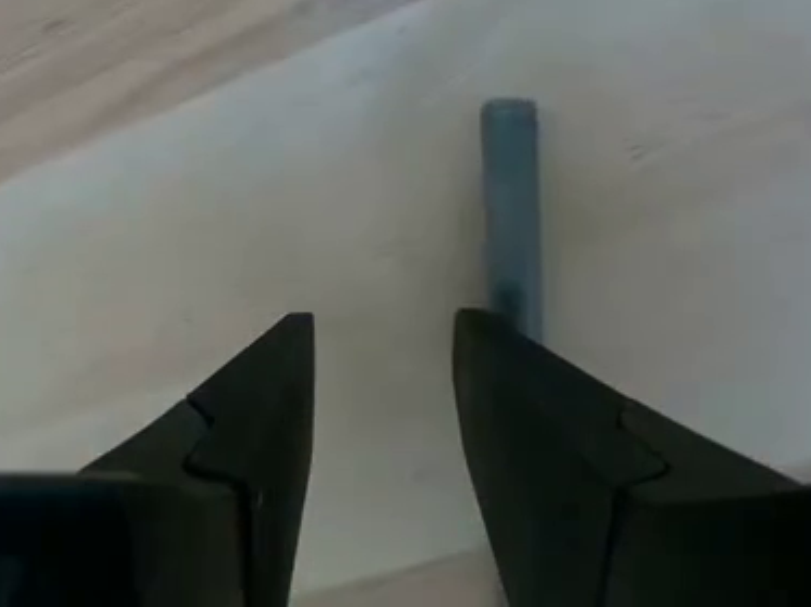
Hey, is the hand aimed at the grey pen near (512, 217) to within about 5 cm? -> yep
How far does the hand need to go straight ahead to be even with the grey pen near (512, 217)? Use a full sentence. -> The approach-axis offset between the TCP and the grey pen near (512, 217) is 0.3 in.
